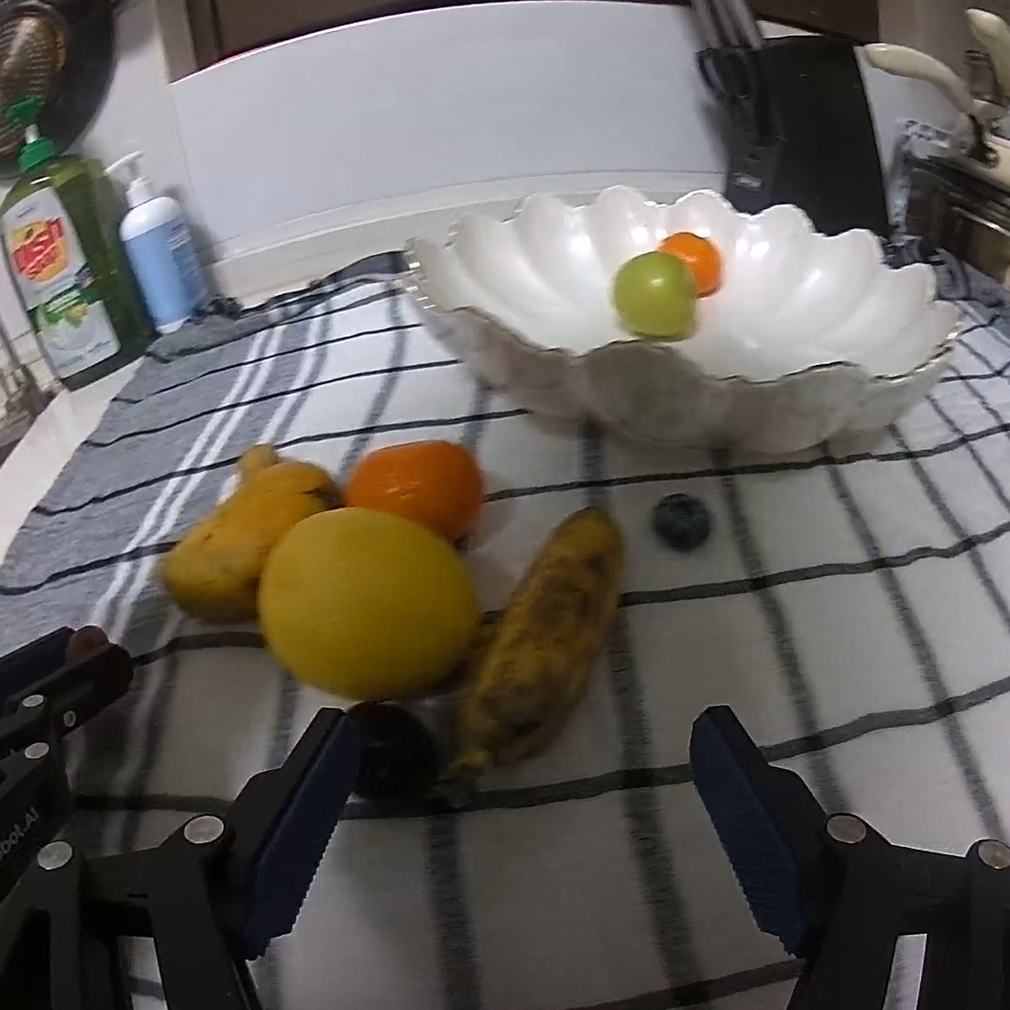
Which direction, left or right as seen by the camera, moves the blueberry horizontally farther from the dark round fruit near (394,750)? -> right
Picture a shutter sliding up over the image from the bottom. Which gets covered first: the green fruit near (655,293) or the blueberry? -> the blueberry
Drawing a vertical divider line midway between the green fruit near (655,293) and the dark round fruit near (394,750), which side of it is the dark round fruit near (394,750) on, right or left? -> left
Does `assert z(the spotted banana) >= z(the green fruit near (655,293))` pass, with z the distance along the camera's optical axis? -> no
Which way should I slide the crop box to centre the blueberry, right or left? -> right
